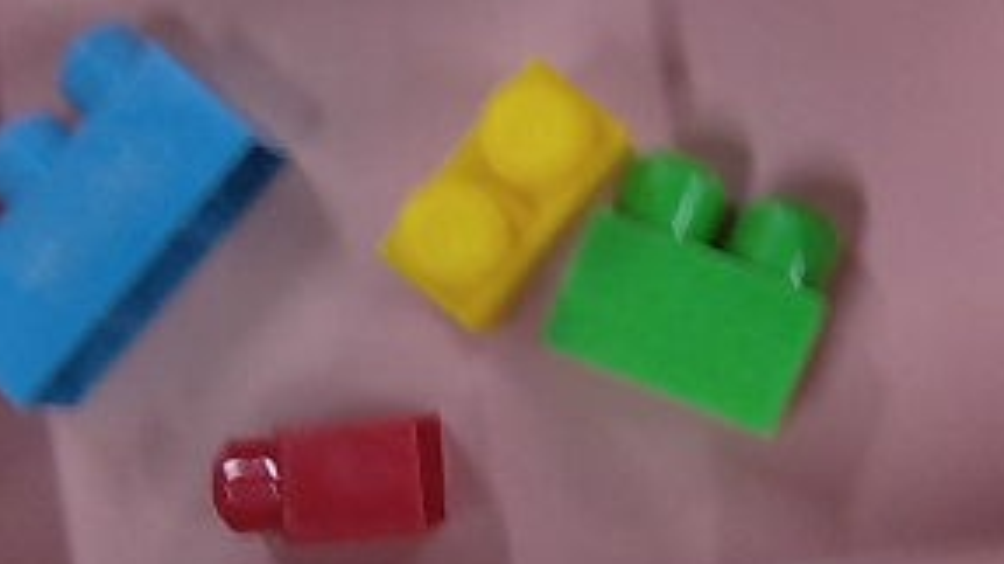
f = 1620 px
Q1. If you packed items into a bag while scanning the picture left to right, would the blue block at (117, 201) go in after the red block at (358, 481)?
A1. no

Q2. Suppose the picture is spun 180°: on which side of the blue block at (117, 201) does the red block at (358, 481) land, left or right?
A2. left

Q3. If pixel rows were numbered from the bottom of the photo upward, which of the blue block at (117, 201) or the red block at (358, 481) would sit on a lower-numbered row?
A3. the red block

